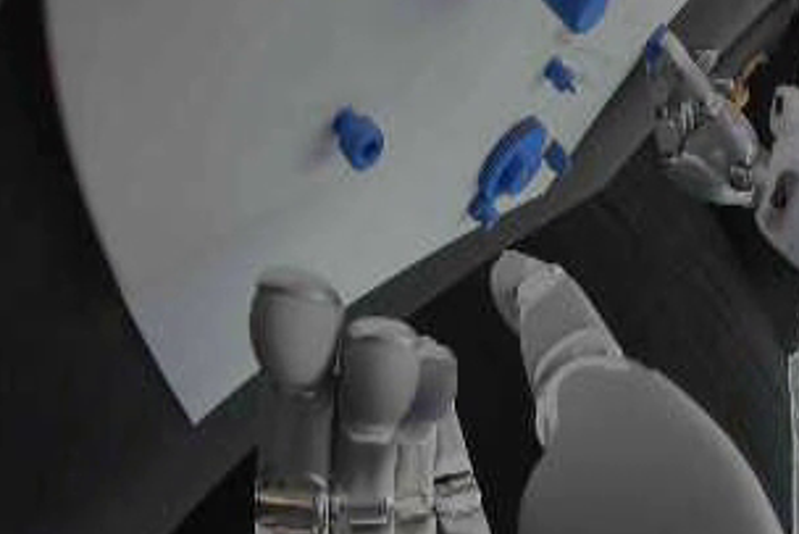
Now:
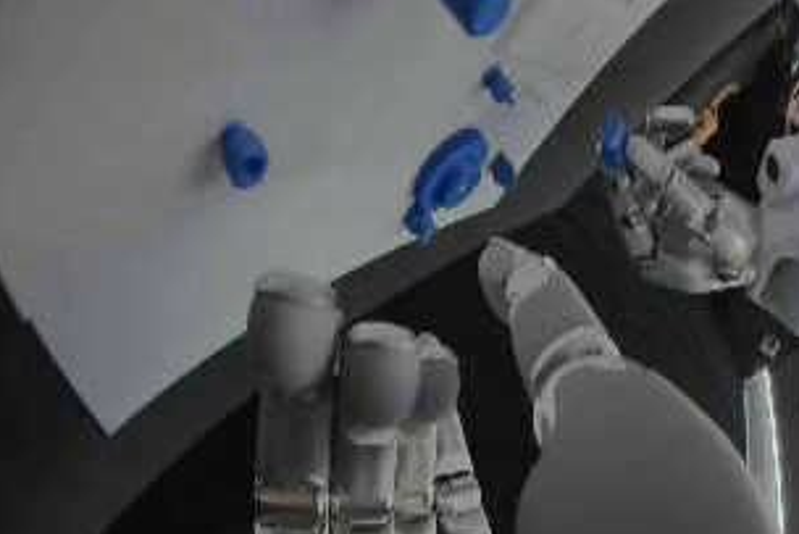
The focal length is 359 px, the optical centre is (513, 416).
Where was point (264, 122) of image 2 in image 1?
[375, 109]
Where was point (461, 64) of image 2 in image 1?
[529, 55]
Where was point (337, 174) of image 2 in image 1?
[420, 164]
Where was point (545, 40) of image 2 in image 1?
[600, 31]
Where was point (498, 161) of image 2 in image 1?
[552, 148]
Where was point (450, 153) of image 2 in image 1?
[514, 143]
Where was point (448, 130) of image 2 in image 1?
[512, 120]
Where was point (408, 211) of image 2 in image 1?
[473, 200]
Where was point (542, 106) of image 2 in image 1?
[594, 93]
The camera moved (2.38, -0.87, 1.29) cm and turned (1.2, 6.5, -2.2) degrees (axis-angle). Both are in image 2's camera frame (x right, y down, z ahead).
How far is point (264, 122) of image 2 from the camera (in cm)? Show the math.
Same point in image 1: (375, 109)
Lens distortion: too large to triangulate
Depth ≈ 8.8 cm
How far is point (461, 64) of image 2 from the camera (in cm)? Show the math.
Same point in image 1: (529, 55)
Lens distortion: too large to triangulate
Depth ≈ 14.9 cm
